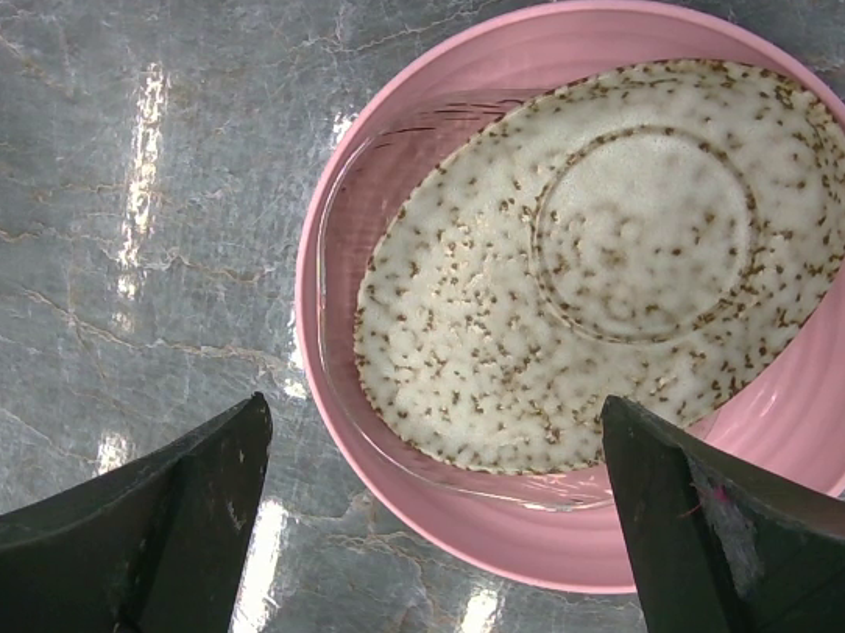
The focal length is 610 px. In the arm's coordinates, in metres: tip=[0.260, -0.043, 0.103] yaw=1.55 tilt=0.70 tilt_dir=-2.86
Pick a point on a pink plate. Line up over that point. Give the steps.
Pink plate: pixel (811, 420)
Going straight down, the gripper lands at: (487, 347)
Error right in the picture ~ 0.110 m
Error up in the picture ~ -0.022 m
Picture right, in the arm's axes = (cos(yaw), sin(yaw)) = (cos(1.55), sin(1.55)) = (0.021, 1.000)
Picture up, in the arm's axes = (-sin(yaw), cos(yaw)) = (-1.000, 0.021)
Move = error right * picture right + error up * picture up = 0.110 * (0.021, 1.000) + (-0.022) * (-1.000, 0.021) = (0.024, 0.110) m
New position = tip + move = (0.260, -0.043) + (0.024, 0.110) = (0.284, 0.067) m
Length of the move = sqrt(0.024**2 + 0.110**2) = 0.113 m
Already lined up (within 0.02 m)? 0.113 >= 0.02, so no
